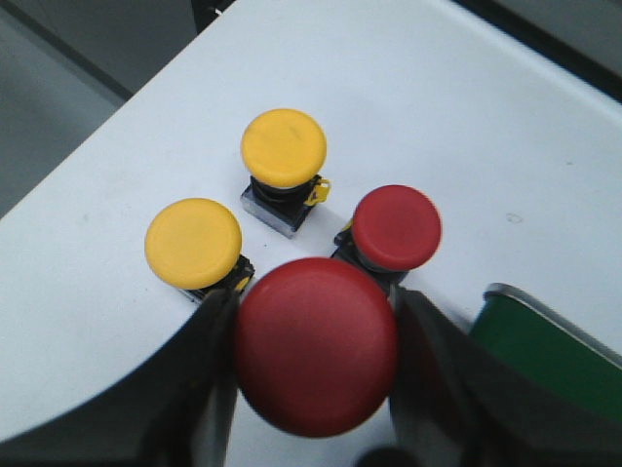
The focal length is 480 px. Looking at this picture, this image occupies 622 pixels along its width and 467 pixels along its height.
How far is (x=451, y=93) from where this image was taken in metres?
0.32

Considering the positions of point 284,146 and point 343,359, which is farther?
point 284,146

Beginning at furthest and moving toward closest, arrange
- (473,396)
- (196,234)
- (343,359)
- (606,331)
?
(606,331) → (196,234) → (343,359) → (473,396)

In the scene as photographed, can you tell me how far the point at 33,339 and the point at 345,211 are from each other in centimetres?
17.9

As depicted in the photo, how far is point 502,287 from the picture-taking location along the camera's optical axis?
0.674 ft

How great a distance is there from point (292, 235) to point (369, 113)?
0.10 m

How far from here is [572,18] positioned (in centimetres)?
30.3

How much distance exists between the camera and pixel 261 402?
0.10 meters

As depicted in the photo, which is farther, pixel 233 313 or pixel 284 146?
pixel 284 146

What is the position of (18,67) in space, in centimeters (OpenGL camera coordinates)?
(-72.0, 40.7, -116.8)

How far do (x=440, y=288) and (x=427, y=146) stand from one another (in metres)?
0.09

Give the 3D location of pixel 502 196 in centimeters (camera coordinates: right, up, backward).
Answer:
(11.8, 2.3, -29.4)

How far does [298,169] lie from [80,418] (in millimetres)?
152

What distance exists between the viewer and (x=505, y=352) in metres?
0.20

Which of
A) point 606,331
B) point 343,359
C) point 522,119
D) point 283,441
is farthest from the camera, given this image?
point 522,119

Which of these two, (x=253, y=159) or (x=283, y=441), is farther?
(x=283, y=441)

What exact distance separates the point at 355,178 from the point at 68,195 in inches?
6.55

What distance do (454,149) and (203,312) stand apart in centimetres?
23.7

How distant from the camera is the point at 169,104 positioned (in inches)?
11.71

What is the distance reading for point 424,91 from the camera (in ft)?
1.03

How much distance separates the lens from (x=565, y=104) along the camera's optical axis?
0.32 meters

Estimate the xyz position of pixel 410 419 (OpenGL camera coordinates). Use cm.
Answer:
(2.1, -3.9, -10.3)

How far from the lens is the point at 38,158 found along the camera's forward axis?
110.0cm
